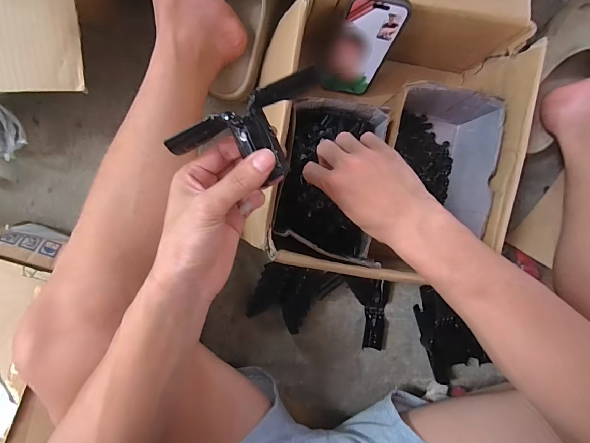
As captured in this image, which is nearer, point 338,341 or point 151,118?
point 151,118

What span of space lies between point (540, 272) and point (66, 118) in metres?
0.764

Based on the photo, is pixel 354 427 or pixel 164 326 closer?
pixel 164 326

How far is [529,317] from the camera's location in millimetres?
270

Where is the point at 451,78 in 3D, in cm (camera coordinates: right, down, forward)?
(24.5, -22.5, 54.6)

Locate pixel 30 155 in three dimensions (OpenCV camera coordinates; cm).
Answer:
(-38.8, -9.6, 46.8)

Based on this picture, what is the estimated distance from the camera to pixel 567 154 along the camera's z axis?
1.619ft

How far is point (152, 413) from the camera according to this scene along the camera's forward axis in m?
0.267

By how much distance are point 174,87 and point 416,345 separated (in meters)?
0.538

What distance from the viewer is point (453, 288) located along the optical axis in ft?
0.967

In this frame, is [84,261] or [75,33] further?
[75,33]

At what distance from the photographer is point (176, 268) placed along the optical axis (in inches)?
9.61

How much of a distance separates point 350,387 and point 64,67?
0.608m

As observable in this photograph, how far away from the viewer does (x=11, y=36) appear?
1.127 feet

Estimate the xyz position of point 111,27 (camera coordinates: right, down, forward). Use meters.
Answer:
(-0.265, -0.279, 0.466)

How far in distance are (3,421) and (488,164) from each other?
0.667 m

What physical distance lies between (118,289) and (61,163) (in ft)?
0.930

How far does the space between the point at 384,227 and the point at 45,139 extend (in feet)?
1.606

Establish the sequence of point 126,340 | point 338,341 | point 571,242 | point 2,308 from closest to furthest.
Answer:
point 126,340
point 2,308
point 571,242
point 338,341

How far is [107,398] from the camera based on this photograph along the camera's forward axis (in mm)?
249

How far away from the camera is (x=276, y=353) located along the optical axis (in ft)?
1.778

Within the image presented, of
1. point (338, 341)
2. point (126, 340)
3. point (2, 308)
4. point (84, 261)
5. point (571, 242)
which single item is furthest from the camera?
point (338, 341)

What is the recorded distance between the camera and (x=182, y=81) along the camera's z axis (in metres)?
0.396
